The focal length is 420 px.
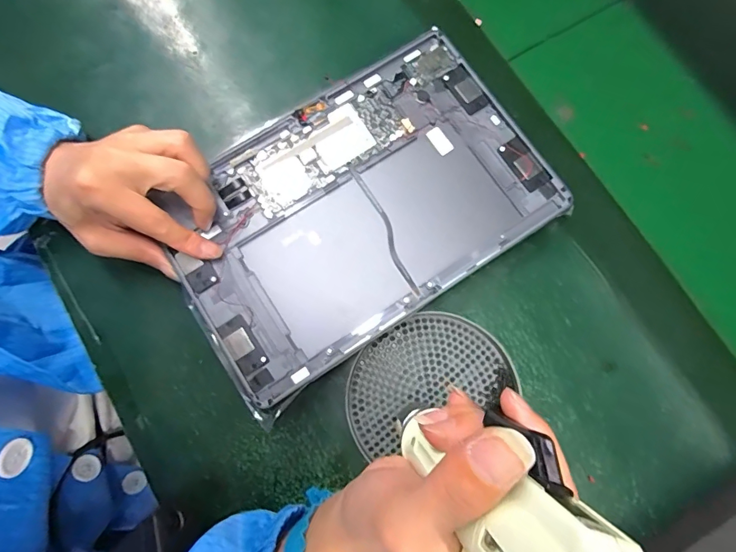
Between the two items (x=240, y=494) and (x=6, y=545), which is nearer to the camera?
(x=6, y=545)

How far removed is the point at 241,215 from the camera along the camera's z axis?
11.56 inches

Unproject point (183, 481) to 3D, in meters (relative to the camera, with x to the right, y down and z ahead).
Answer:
(-0.125, 0.139, 0.283)

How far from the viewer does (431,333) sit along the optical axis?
0.969ft

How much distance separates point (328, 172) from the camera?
30.0 centimetres

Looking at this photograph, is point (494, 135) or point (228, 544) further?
point (494, 135)

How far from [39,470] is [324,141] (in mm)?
273

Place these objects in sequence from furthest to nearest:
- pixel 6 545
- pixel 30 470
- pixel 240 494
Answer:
pixel 240 494
pixel 30 470
pixel 6 545

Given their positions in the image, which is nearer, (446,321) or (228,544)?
(228,544)

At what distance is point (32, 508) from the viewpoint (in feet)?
0.78

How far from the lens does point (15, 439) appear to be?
23.1 centimetres

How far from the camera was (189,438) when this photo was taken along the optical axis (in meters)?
0.29

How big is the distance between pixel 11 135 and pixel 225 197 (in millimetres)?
135

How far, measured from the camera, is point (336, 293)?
286mm

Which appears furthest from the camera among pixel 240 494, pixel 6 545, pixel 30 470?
pixel 240 494

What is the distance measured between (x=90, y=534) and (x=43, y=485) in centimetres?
9.8

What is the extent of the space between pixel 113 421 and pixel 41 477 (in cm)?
12.9

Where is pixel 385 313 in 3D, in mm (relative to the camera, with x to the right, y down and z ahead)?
(12, 25, 279)

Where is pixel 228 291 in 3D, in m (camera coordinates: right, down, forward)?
(-0.095, 0.011, 0.284)

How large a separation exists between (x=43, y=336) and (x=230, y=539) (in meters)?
0.20

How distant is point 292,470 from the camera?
0.28 meters

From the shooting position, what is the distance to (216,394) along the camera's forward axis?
295 millimetres

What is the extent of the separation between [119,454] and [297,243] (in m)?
0.27
